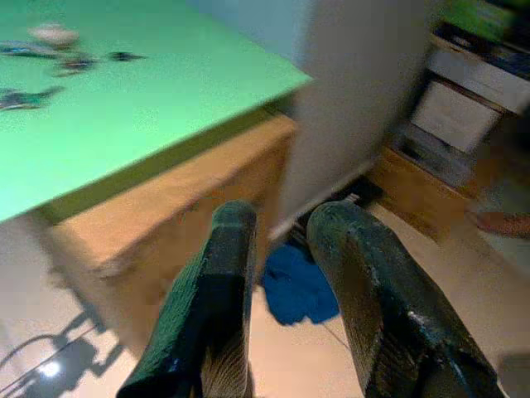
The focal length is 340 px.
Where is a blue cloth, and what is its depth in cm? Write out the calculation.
Pixel: (298, 286)
Edges: (275, 250), (311, 322)
Span in the image = √((311 - 275)² + (322 - 250)²) = 80 px
True span ≈ 19.4 cm
Distance from the camera = focal length · true span / span in the image = 340 · 19.4 / 80 = 82.4 cm
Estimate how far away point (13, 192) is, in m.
0.280
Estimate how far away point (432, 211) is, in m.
0.910
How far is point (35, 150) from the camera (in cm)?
31.3
